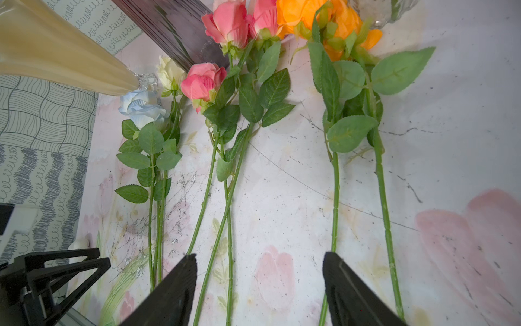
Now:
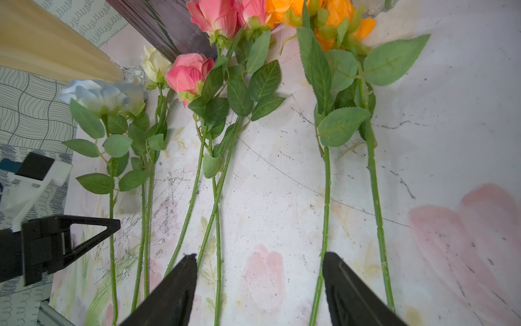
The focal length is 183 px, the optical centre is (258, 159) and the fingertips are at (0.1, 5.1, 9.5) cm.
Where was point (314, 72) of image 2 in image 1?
[324, 82]
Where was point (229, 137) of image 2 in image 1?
[240, 142]
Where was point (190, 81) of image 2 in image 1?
[203, 89]
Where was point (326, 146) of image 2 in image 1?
[334, 152]
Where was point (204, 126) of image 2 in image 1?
[216, 132]
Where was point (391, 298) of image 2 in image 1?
[399, 299]
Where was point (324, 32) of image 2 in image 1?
[333, 43]
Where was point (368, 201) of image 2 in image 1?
[376, 205]
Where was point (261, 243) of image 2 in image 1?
[271, 245]
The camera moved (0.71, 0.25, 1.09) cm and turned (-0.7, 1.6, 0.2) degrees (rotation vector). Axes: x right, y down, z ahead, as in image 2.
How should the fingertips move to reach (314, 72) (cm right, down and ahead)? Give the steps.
In image 1: (324, 82)
Lens distortion: small
Corrected for the turn = (324, 82) rotated by (0.7, -1.6, -0.2) degrees = (318, 80)
Shift in y = 80 - 72 = 8 px, too small to triangulate
Estimated depth ≈ 15.9 cm
Right of the camera ≈ 5.0 cm
Down from the camera ≈ -7.1 cm
Offset = (right, down, depth) - fingertips = (5.0, -7.1, 15.9) - (0.1, 5.1, 9.5) = (4.9, -12.2, 6.4) cm
Would the fingertips close on that exact spot? no
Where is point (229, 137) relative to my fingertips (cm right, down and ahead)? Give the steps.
In image 1: (240, 142)
Lens distortion: small
Corrected for the turn = (240, 142) rotated by (0.7, -1.6, -0.2) degrees = (235, 140)
Shift in x = 235 - 229 = 6 px, too small to triangulate
Estimated depth ≈ 24.7 cm
Right of the camera ≈ -3.9 cm
Down from the camera ≈ -2.8 cm
Offset = (right, down, depth) - fingertips = (-3.9, -2.8, 24.7) - (0.1, 5.1, 9.5) = (-4.0, -7.9, 15.2) cm
Would the fingertips close on that exact spot? no
